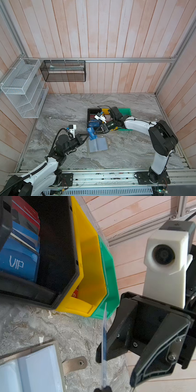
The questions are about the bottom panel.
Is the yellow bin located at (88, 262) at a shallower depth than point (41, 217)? No
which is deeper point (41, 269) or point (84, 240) point (84, 240)
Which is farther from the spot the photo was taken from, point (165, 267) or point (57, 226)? point (57, 226)
